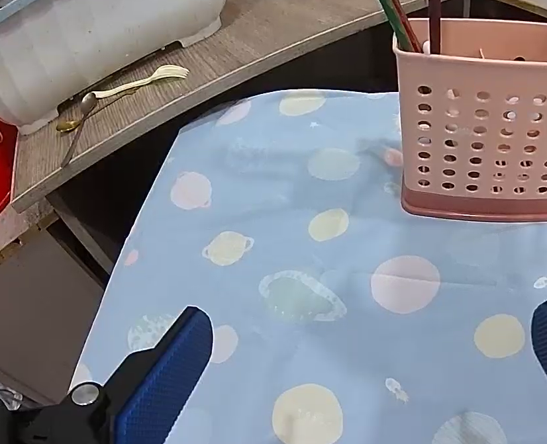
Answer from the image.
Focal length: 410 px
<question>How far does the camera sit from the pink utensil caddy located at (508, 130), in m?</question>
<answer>~0.235 m.</answer>
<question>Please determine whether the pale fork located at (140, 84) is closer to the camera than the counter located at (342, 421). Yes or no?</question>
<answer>No.</answer>
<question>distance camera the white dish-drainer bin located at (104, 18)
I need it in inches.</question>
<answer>~17.0 in.</answer>
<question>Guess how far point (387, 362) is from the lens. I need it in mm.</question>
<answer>~253 mm.</answer>
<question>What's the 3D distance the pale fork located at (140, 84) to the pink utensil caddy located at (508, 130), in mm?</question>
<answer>~425 mm.</answer>
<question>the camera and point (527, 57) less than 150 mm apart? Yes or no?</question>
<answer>No.</answer>
